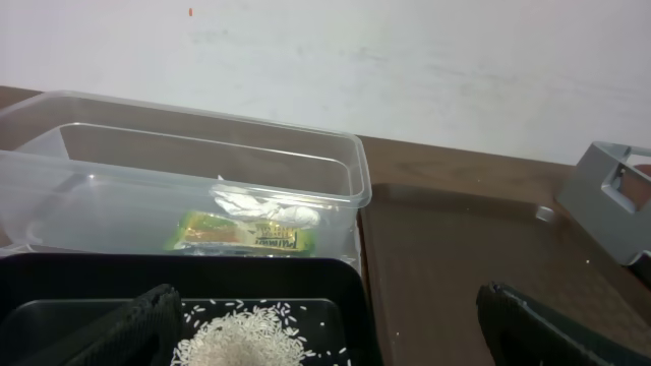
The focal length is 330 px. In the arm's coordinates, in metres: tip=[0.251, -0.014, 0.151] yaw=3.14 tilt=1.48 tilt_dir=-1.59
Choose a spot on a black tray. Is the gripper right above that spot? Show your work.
Black tray: at (62, 289)
Where the gripper would land: below the image
Gap right in the image ~ -0.180 m
Gap up in the image ~ 0.109 m
Image right, in the arm's axes = (cos(yaw), sin(yaw)) = (cos(3.14), sin(3.14)) = (-1.000, 0.002)
Image up, in the arm's axes = (-sin(yaw), cos(yaw)) = (-0.002, -1.000)
Move = gap right * image right + gap up * image up = -0.180 * (-1.000, 0.002) + 0.109 * (-0.002, -1.000) = (0.180, -0.109) m
New position = tip + move = (0.251, -0.014) + (0.180, -0.109) = (0.431, -0.123) m
Length of the move = sqrt(0.180**2 + (-0.109)**2) = 0.210 m
Lined up (within 0.02 m)? 0.210 >= 0.02, so no
